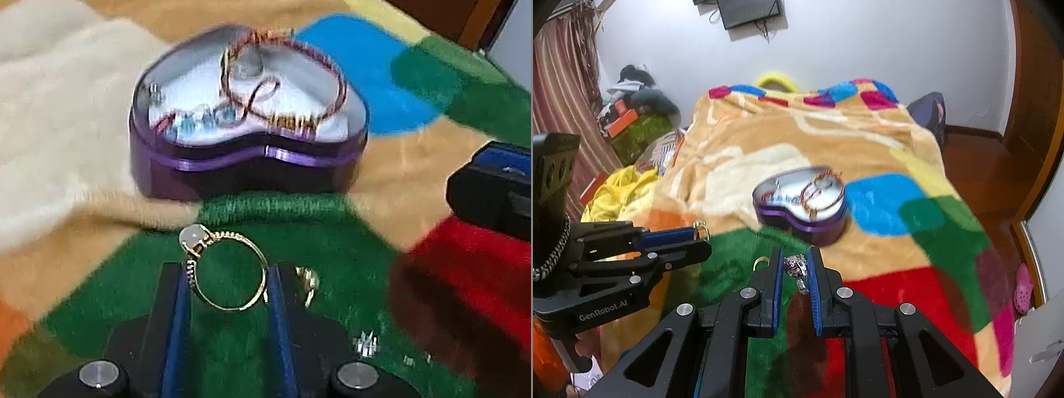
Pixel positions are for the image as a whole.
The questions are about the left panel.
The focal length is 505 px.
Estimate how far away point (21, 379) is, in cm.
14.3
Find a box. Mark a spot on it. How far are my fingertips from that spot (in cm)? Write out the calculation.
Where the fingertips would meet: pixel (230, 284), depth ≈ 13.1 cm
Box: pixel (247, 134), depth ≈ 19.3 cm
Ahead = object depth − fingertip depth = 19.3 − 13.1 = 6.2 cm
Right of the fingertips ≈ 0.6 cm
Down from the fingertips ≈ -4.2 cm
Total distance = √(ahead² + right² + down²) = √(6.2² + 0.6² + (-4.2)²) = 7.5 cm
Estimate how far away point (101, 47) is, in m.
0.27
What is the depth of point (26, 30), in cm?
26.7
